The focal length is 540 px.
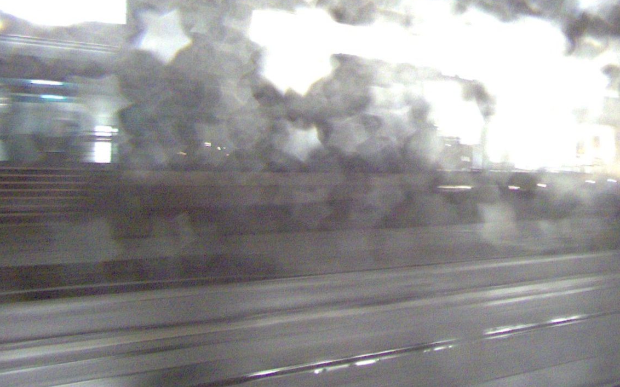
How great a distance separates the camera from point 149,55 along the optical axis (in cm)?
1829

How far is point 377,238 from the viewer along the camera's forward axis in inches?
452

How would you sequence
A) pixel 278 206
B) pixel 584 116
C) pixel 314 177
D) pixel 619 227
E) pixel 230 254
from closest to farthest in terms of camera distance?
pixel 230 254
pixel 619 227
pixel 278 206
pixel 314 177
pixel 584 116

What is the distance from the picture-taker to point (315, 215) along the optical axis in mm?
14232

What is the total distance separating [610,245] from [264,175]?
12.3 m

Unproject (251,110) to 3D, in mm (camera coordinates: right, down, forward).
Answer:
(-2016, -2867, 19783)

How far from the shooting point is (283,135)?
20477 millimetres

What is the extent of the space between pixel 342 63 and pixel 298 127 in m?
2.96

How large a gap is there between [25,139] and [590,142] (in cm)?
2695

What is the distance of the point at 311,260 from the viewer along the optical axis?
359 inches

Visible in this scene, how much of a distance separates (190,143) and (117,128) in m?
2.27

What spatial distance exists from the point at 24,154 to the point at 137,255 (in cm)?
1075

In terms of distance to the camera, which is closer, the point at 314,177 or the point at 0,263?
the point at 0,263

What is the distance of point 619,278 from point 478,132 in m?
19.2

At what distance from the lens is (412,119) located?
2244 cm

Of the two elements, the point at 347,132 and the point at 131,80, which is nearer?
the point at 131,80

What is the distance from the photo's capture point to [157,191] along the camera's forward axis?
18.8m

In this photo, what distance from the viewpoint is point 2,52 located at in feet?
55.5

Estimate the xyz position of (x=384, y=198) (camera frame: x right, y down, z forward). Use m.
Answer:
(2.39, 0.15, 17.12)

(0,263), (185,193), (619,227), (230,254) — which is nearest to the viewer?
(0,263)

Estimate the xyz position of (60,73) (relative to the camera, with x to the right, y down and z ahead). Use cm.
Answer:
(-745, -353, 1768)

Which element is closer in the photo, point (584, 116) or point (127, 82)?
point (127, 82)

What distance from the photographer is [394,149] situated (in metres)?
22.0
